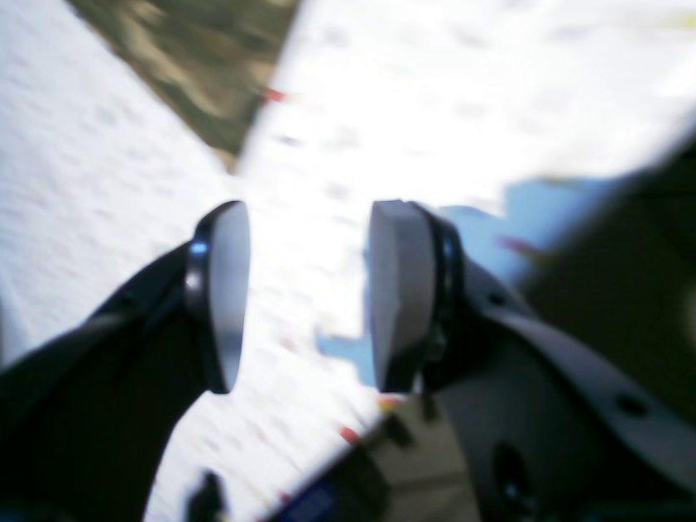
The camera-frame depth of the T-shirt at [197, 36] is 0.256 m.
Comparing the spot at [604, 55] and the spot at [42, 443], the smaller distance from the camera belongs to the spot at [42, 443].
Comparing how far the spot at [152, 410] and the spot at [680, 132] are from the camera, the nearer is the spot at [152, 410].
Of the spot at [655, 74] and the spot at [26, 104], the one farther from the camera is the spot at [26, 104].
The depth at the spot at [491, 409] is 0.079 m.
